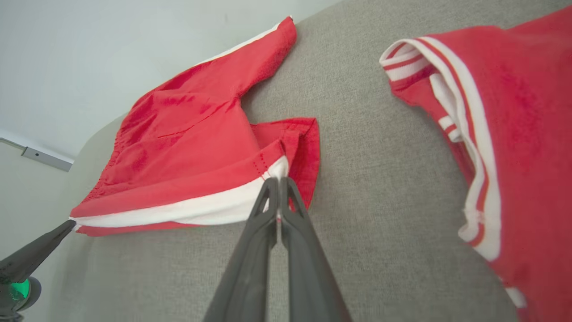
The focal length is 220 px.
Answer this for the image: the spot at (296, 104) closer to the camera than the spot at (266, 41)?
yes
The spot at (148, 290) — depth (metres)?
0.207
Find the distance between the spot at (174, 17) and the camera. In metres, please.
0.450
depth check: the spot at (125, 151) beyond the spot at (393, 181)?
yes
Distance of the spot at (467, 204) from the lens (metres)?
0.096
Now find how far the spot at (174, 17) is from the spot at (266, 41). In metres, please.
0.317
